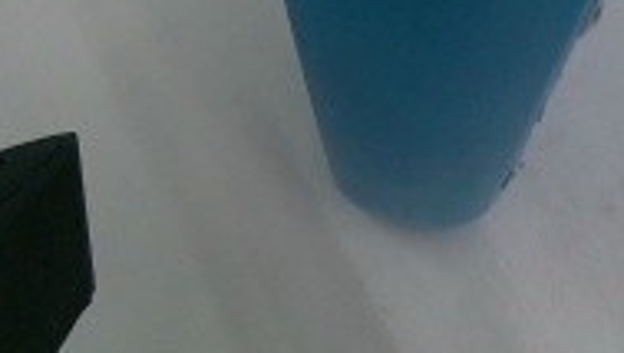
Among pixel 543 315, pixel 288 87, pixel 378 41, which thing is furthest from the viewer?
pixel 288 87

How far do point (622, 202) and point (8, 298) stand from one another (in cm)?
14.1

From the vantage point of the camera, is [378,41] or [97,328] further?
[97,328]

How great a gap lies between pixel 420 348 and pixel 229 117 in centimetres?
7.4

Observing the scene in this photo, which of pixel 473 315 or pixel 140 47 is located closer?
pixel 473 315

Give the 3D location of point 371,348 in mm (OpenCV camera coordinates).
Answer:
(14, 39, 168)

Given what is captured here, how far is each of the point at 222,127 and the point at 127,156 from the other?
26mm

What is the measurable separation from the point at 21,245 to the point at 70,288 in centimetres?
1.4

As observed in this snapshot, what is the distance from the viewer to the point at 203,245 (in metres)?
0.18

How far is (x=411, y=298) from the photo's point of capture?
0.557ft

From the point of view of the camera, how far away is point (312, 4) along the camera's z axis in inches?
3.44

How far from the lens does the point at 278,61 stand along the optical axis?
190 mm

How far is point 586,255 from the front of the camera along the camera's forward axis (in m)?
0.17

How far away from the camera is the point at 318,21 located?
90 mm

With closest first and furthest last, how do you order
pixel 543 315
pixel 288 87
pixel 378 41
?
pixel 378 41
pixel 543 315
pixel 288 87

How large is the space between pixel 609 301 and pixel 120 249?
0.12m

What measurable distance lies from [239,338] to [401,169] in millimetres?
67

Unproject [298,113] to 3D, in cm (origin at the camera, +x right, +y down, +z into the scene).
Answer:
(-0.3, -1.6, 18.5)

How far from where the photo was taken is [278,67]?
7.46 inches

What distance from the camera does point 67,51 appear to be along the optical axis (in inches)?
7.77

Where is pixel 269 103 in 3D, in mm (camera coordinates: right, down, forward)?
(-11, -19, 187)

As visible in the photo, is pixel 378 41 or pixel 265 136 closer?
pixel 378 41

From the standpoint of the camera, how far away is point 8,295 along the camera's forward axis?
0.08m
